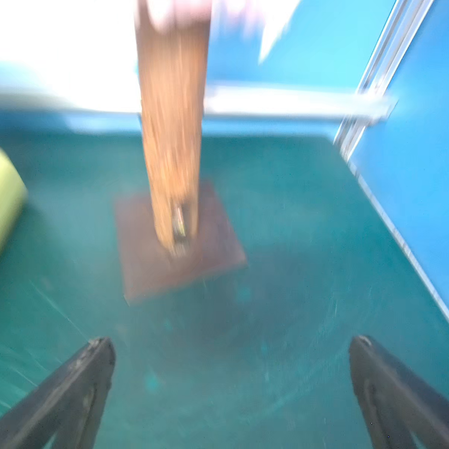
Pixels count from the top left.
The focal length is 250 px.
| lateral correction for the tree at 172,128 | left |
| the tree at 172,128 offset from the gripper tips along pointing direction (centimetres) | 14 |
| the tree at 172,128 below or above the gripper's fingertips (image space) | above |
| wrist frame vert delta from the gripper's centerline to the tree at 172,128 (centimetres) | 6 up |
